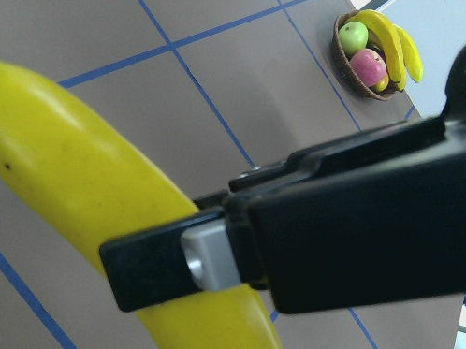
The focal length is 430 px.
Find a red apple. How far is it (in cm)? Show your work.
Location: (367, 63)
Edge pixels: (357, 52), (379, 79)
Size in pixels = √((379 − 357)² + (79 − 52)²) = 35 px
True size ≈ 8.1 cm
Distance = focal length × true size ÷ size in pixels = 430 × 8.1 ÷ 35 = 99.5 cm
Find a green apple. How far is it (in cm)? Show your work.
Location: (355, 32)
Edge pixels: (341, 45), (366, 28)
Size in pixels = √((366 − 341)² + (45 − 28)²) = 30 px
True size ≈ 6.5 cm
Distance = focal length × true size ÷ size in pixels = 430 × 6.5 ÷ 30 = 93.2 cm
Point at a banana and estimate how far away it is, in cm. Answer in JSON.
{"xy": [64, 160], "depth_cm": 12.9}
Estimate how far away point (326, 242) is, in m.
0.095
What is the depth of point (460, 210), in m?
0.086
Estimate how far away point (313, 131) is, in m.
0.843
